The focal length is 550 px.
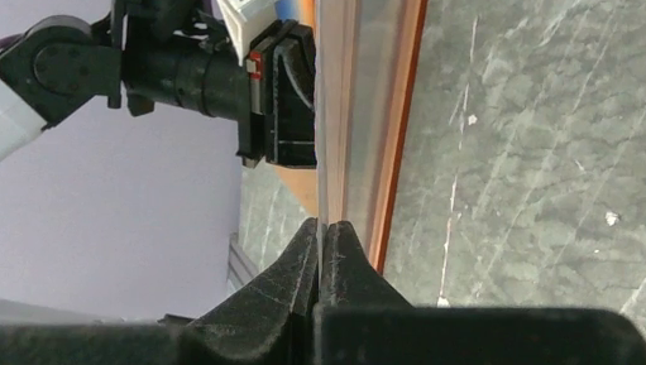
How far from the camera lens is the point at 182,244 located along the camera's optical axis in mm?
842

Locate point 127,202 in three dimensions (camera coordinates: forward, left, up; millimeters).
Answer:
(793, 277, -28)

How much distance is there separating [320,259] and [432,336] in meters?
0.077

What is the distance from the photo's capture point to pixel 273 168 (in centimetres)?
68.8

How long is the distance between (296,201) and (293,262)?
0.504 meters

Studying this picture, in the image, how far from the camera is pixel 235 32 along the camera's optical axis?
1.201 feet

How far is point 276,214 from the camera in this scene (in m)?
0.682

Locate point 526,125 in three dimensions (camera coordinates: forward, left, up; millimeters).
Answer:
(290, -110, 31)

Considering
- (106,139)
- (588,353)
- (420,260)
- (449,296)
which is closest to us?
(588,353)

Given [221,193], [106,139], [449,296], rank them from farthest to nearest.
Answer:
1. [221,193]
2. [106,139]
3. [449,296]

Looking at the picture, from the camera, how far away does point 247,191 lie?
0.796 metres

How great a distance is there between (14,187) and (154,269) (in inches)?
8.68

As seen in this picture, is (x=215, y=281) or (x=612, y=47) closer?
(x=612, y=47)

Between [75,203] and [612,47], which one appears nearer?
[612,47]

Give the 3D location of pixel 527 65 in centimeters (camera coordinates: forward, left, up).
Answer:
(28.9, -11.1, 6.4)

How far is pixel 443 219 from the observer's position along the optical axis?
1.186ft

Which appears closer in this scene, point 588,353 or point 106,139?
point 588,353

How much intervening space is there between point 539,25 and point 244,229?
0.601m

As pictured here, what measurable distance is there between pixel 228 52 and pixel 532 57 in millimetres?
221

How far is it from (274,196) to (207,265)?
0.813 feet

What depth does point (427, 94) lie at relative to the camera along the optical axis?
376 mm

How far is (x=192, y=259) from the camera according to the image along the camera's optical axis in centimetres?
85.5

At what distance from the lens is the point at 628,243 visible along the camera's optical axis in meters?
0.235
